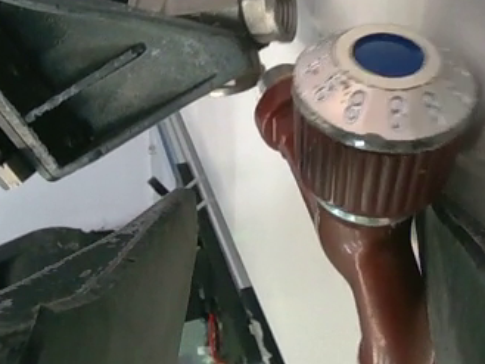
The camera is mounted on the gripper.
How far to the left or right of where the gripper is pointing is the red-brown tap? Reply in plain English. The lateral offset of the red-brown tap from the gripper fingertips is 1.2 centimetres right.
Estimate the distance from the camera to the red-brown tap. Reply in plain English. The red-brown tap lies at roughly 11.1 centimetres from the camera.
